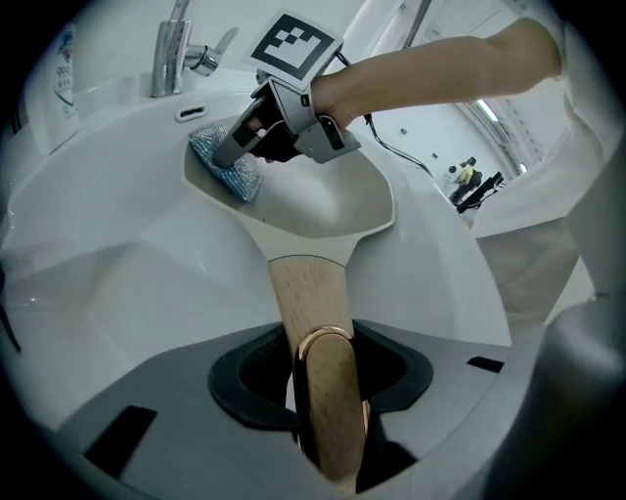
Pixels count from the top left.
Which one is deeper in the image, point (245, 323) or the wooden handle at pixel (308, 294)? Point (245, 323)
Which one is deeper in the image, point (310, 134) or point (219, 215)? Point (219, 215)
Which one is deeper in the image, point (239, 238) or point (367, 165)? Point (367, 165)
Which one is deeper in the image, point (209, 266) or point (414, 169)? Point (414, 169)
